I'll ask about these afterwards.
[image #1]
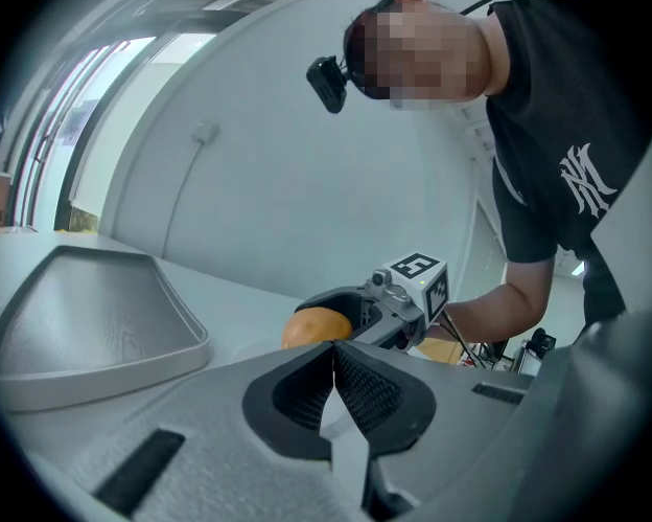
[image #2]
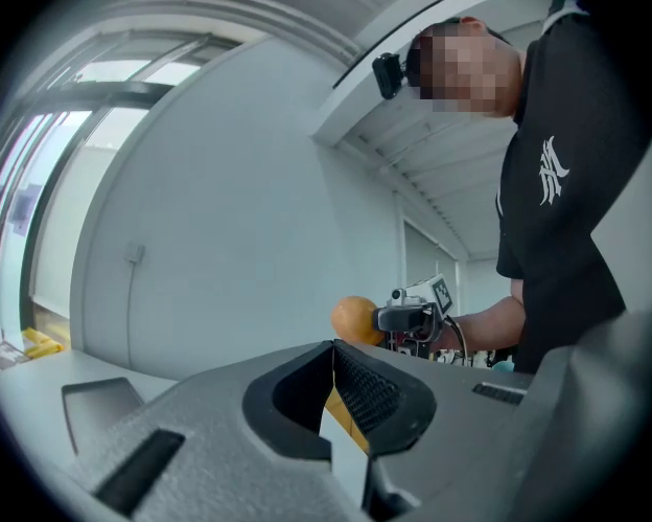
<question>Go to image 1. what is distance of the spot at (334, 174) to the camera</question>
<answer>approx. 0.682 meters</answer>
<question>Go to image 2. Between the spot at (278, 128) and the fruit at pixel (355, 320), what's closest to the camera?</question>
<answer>the fruit at pixel (355, 320)</answer>
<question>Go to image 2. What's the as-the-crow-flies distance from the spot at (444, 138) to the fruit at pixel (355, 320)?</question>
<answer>approx. 2.302 meters</answer>
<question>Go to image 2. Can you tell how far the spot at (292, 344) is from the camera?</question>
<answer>approx. 0.881 meters</answer>
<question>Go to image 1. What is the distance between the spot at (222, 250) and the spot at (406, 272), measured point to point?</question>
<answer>approx. 0.604 meters</answer>
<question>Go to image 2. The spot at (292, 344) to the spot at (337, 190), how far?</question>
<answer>approx. 1.196 meters</answer>
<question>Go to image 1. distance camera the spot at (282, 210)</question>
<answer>approx. 0.614 meters</answer>
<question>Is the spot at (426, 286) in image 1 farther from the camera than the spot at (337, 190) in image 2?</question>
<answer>no</answer>
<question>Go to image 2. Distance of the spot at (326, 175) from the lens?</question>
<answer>approx. 1.208 meters</answer>
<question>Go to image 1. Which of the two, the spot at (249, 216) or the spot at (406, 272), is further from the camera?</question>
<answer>the spot at (249, 216)</answer>
